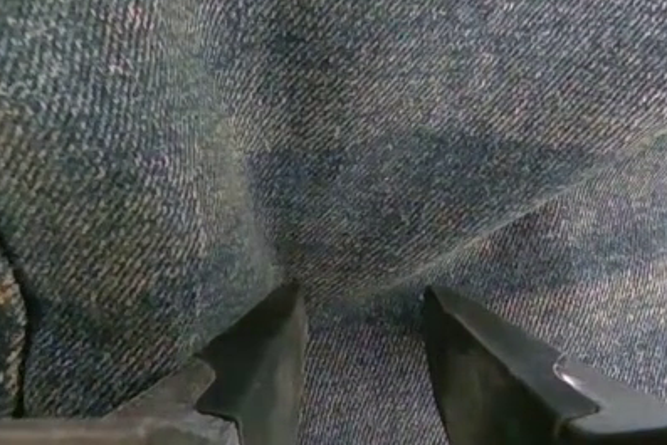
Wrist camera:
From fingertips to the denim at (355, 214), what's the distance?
About 2.1 cm.

